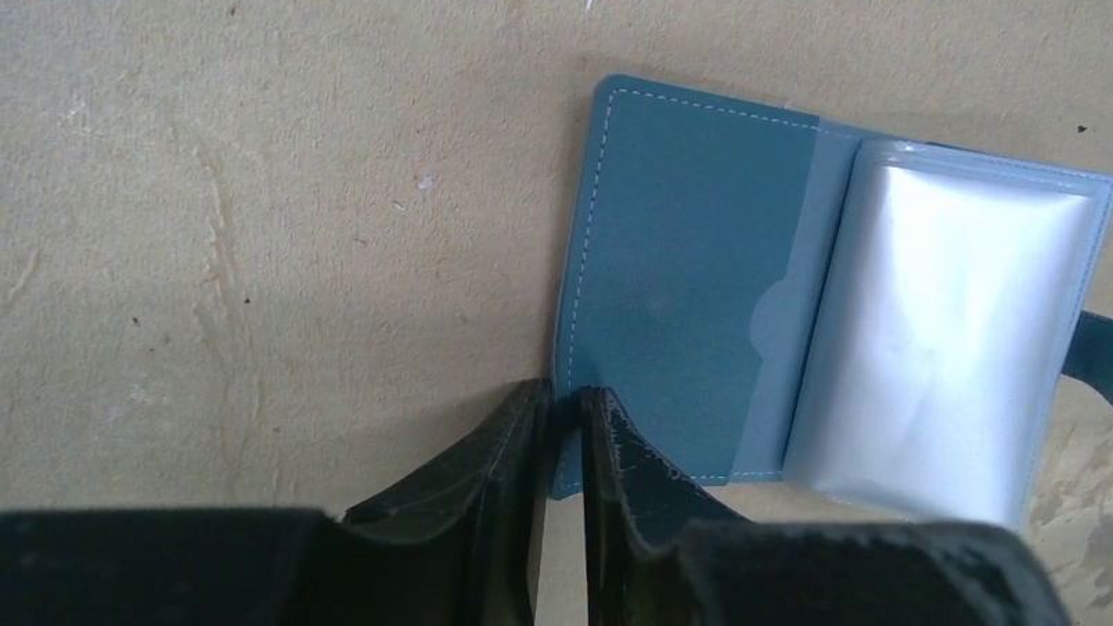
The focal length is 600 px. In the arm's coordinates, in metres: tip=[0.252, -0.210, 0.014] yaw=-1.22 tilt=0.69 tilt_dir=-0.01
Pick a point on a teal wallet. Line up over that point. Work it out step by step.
Teal wallet: at (719, 179)
Where the gripper would land: (562, 390)
Gap right in the picture: about 0.039 m
Gap up in the picture: about 0.053 m
Picture right, in the arm's axes = (cos(yaw), sin(yaw)) = (cos(-1.22), sin(-1.22)) = (0.344, -0.939)
Picture up, in the arm's axes = (-sin(yaw), cos(yaw)) = (0.939, 0.344)
Move = gap right * picture right + gap up * picture up = 0.039 * (0.344, -0.939) + 0.053 * (0.939, 0.344) = (0.063, -0.018) m
Goal = tip + move = (0.252, -0.210) + (0.063, -0.018) = (0.315, -0.228) m
Length of the move = sqrt(0.063^2 + (-0.018)^2) = 0.066 m
Lined up to begin with (within 0.02 m)? 0.066 >= 0.02, so no
